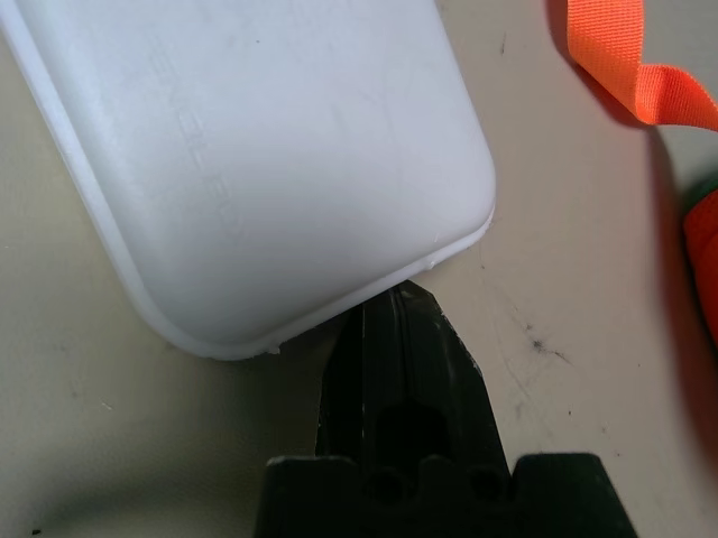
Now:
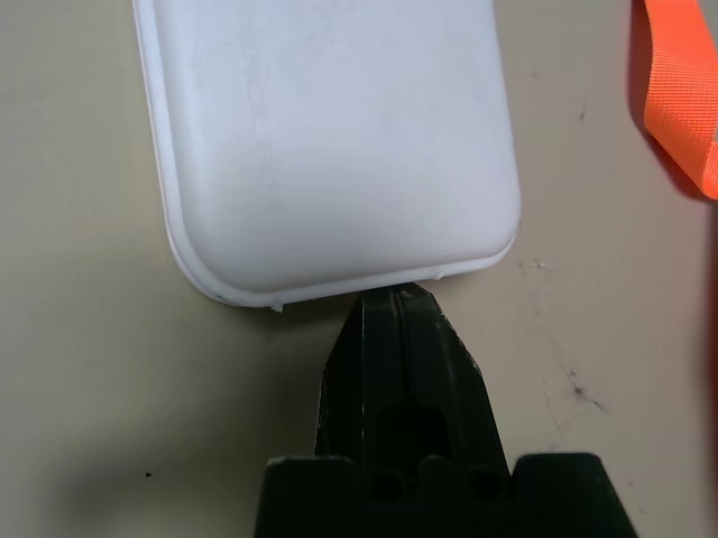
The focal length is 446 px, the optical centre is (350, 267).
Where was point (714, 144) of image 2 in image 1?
[641, 66]
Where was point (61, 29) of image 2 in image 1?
out of view
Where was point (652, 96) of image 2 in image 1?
[573, 21]
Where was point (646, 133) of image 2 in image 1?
[573, 63]
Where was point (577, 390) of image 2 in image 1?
[535, 344]
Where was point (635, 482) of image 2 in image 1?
[607, 428]
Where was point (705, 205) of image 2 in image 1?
[641, 133]
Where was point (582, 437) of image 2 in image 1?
[548, 392]
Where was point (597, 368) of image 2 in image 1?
[553, 316]
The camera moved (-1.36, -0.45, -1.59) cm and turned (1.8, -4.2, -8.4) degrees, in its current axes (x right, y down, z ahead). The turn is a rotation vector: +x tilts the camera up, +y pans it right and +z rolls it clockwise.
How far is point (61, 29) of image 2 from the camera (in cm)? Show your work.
In image 1: out of view, so can't triangulate
Estimated depth ≈ 10.1 cm
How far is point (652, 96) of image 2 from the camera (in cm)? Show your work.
In image 1: (573, 21)
Lens distortion: small
With the camera's turn undone = (573, 21) rotated by (-1.8, 4.2, 8.4) degrees = (646, 67)
Parallax in y = 67 − 96 = -29 px
Pixels from centre = 67 − 267 = -200 px
Depth = (focal length × move down − pixels from centre × move ahead) / parallax = (446 × (-0.45) − (-200) × (-1.59)) / (-29) = (-200.7 − 318) / (-29) = -518.7 / (-29) = 17.9 cm
